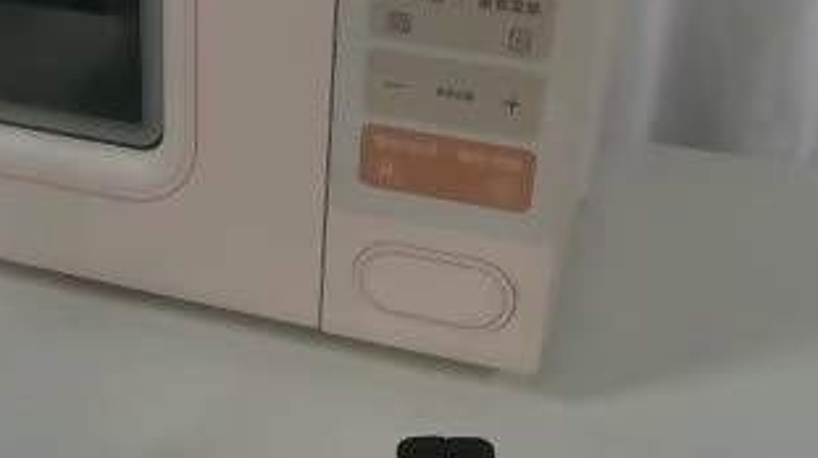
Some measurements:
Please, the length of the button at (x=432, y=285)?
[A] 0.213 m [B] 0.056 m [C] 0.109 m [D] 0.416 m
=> B
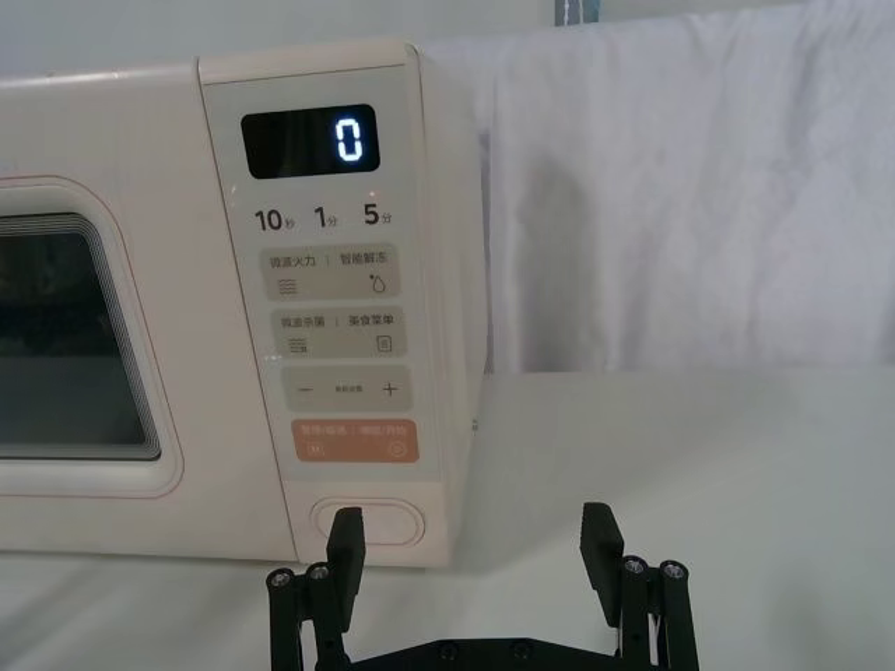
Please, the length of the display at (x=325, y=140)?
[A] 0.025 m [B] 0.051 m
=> B
